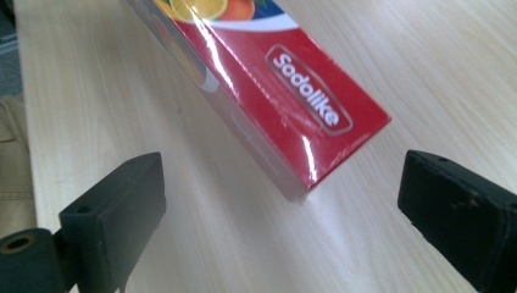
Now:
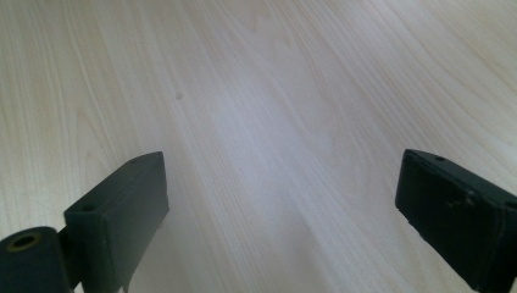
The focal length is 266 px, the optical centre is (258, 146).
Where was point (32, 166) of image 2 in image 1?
[62, 160]
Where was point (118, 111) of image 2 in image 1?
[131, 120]
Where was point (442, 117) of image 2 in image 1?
[390, 139]
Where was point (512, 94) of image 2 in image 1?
[449, 123]
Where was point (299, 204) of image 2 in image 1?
[267, 202]
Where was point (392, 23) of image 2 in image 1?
[359, 57]
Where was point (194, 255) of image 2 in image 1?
[182, 236]
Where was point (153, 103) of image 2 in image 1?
[158, 115]
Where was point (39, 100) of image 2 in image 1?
[69, 108]
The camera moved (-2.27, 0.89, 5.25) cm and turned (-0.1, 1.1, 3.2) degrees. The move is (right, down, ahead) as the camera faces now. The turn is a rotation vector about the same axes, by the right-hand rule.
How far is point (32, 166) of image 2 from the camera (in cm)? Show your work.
Match in image 1: (62, 160)
Lens distortion: small
With the camera's turn undone = (62, 160) rotated by (0.1, -1.1, -3.2) degrees = (55, 171)
Disparity in x = 55 - 32 = 23 px
Pixels from centre = 55 - 258 = -203 px
Depth = (focal length · move right - pixels from centre · move ahead) / disparity = (266 · (-2.27) - (-203) · 5.25) / 23 = (-603.82 - (-1065.75)) / 23 = 461.93 / 23 = 20.1 cm
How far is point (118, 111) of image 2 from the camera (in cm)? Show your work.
Match in image 1: (131, 120)
Lens distortion: small
With the camera's turn undone = (131, 120) rotated by (0.1, -1.1, -3.2) degrees = (123, 127)
Disparity in y = 127 - 111 = 16 px
Pixels from centre = 127 - 146 = -19 px
Depth = (focal length · move down - pixels from centre · move ahead) / disparity = (266 · 0.89 - (-19) · 5.25) / 16 = (236.74 - (-99.75)) / 16 = 336.49 / 16 = 21.0 cm
